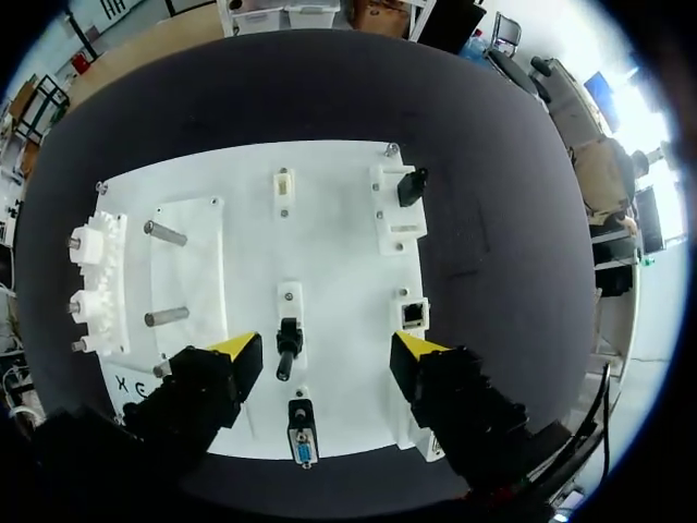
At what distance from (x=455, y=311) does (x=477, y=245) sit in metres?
0.063

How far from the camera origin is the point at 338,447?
0.137 m

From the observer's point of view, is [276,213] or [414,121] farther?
[414,121]

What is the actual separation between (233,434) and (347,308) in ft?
0.454

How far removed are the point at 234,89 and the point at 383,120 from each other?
152 mm

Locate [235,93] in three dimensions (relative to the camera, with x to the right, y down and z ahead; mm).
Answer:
(-99, -160, 171)

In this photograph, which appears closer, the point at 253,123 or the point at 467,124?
the point at 253,123

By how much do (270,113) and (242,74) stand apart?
0.259 ft

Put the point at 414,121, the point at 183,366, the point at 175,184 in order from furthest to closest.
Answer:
1. the point at 414,121
2. the point at 175,184
3. the point at 183,366

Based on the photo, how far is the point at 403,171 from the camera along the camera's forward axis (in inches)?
5.81

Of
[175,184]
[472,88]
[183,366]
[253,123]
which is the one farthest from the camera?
[472,88]

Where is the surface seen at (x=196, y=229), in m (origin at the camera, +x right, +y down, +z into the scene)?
(-0.097, -0.018, 0.139)

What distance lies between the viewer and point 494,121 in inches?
8.41

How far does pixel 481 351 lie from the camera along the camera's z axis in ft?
0.558

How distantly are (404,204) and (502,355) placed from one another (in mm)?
188

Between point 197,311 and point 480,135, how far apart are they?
12.75 inches

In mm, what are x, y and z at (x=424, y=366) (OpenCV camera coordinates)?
(32, 40, 71)

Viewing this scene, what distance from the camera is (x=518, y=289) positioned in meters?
0.184

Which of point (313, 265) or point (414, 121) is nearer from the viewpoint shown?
point (313, 265)

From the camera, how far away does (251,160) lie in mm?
156

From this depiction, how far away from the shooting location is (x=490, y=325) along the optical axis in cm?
17.4

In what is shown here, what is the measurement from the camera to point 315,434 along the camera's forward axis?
107mm

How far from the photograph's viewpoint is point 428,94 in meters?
0.200
